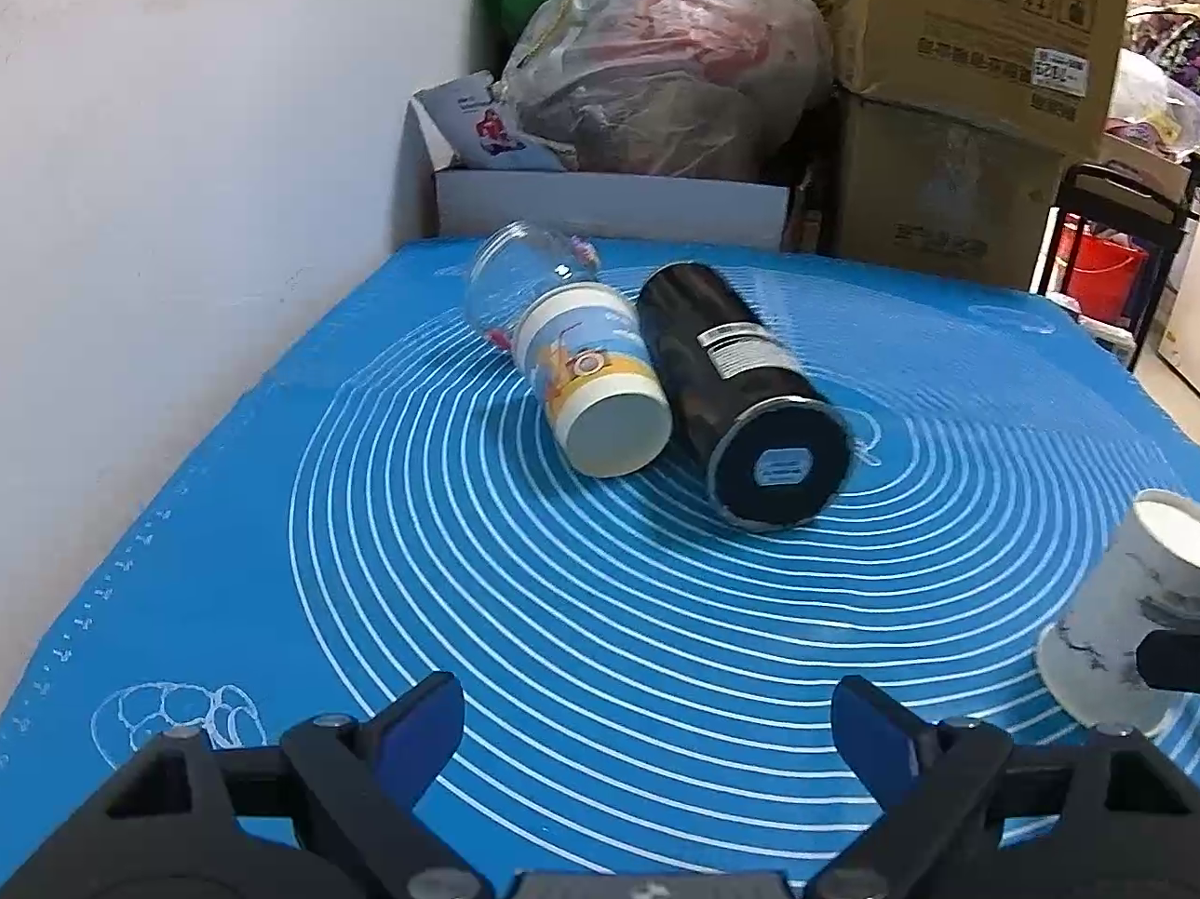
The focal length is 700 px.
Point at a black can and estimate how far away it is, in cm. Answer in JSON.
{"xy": [770, 447], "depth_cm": 28.6}
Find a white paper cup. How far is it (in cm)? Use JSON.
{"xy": [1168, 569], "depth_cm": 19.0}
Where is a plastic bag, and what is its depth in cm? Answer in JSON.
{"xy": [661, 77], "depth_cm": 62.4}
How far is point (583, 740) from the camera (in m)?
0.221
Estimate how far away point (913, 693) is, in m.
0.240
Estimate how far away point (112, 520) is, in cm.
29.3
